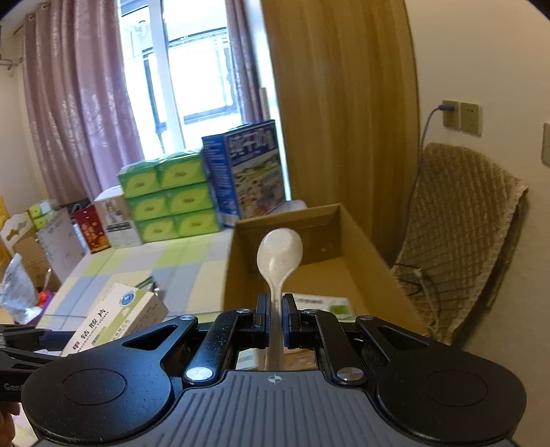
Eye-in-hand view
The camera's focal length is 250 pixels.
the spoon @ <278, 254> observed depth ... 16.1 cm.
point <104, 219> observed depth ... 70.6 cm.
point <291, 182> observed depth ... 83.2 cm.
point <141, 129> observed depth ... 143.9 cm.
